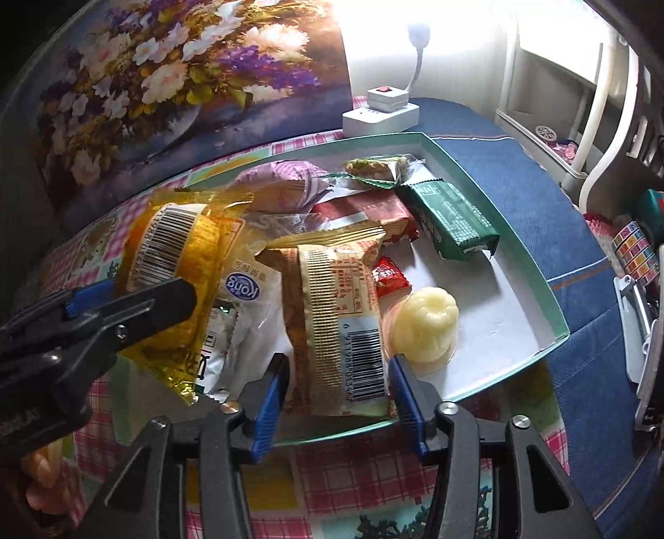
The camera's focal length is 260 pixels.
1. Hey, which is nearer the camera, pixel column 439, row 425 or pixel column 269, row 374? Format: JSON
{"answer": "pixel column 439, row 425"}
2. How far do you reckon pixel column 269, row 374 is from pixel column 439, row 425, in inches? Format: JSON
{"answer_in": 2.7}
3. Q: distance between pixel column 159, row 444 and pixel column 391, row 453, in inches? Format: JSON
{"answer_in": 4.5}
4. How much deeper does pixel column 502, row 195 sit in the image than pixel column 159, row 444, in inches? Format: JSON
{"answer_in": 6.0}
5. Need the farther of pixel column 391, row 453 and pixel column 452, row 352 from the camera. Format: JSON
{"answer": "pixel column 452, row 352"}
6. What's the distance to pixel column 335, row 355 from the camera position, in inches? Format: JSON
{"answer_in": 4.0}
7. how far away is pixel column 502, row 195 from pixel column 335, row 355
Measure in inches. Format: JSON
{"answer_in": 9.2}
